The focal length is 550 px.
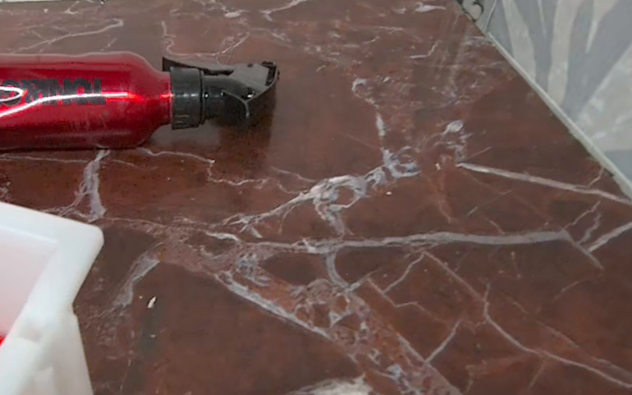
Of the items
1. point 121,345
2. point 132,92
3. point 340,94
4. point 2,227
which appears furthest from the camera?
point 340,94

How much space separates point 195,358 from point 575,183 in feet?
0.72

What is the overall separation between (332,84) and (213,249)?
15.2cm

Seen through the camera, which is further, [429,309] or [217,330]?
[429,309]

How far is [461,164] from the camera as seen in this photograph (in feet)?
1.06

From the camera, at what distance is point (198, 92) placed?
28.3 centimetres

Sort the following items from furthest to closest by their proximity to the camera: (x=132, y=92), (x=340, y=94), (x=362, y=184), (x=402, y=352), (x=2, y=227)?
(x=340, y=94), (x=362, y=184), (x=132, y=92), (x=402, y=352), (x=2, y=227)

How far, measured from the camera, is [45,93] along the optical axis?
25.1 cm

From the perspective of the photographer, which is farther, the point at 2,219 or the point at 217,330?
the point at 217,330

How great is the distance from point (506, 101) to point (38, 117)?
278 mm

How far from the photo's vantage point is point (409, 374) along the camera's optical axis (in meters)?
0.23

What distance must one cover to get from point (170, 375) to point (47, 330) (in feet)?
0.29

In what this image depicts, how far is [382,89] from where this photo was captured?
14.42 inches

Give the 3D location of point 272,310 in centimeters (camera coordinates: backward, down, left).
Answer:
(-23.7, 4.5, 2.1)

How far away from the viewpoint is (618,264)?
0.29 meters

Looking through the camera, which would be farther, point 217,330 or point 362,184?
point 362,184

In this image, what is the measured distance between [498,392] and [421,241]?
73mm

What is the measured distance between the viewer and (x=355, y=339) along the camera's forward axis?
0.24 metres

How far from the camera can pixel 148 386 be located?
0.20m

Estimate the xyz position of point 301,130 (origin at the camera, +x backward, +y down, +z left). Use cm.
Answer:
(-32.7, -3.6, 1.1)

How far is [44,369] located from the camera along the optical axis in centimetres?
12.4

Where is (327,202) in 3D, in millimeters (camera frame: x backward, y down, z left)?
(-288, 3, -3)

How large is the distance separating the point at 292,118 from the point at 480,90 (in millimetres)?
125
